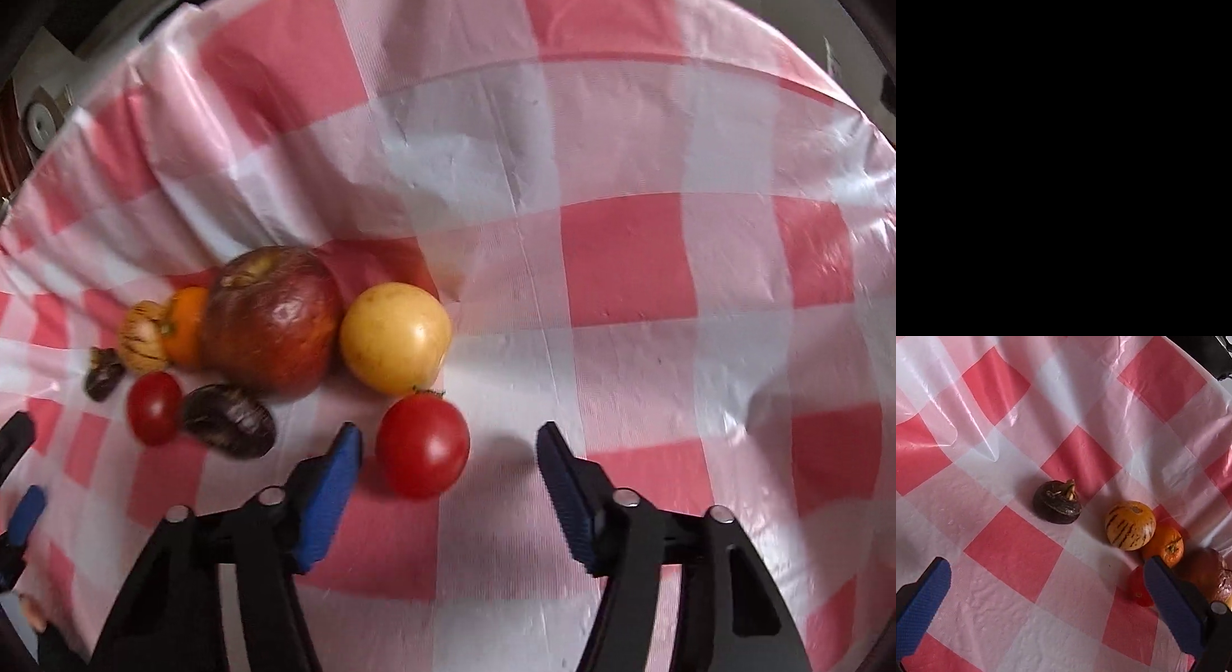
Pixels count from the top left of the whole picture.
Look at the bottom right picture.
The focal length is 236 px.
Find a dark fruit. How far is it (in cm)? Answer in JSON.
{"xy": [1057, 502], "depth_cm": 18.4}
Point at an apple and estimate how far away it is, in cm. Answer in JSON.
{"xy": [1206, 572], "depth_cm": 18.1}
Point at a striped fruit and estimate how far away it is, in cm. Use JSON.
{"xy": [1130, 525], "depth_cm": 18.6}
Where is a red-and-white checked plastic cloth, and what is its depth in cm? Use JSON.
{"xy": [896, 414], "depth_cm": 13.9}
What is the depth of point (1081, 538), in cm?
19.9
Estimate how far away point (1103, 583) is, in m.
0.177
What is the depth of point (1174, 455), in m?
0.183
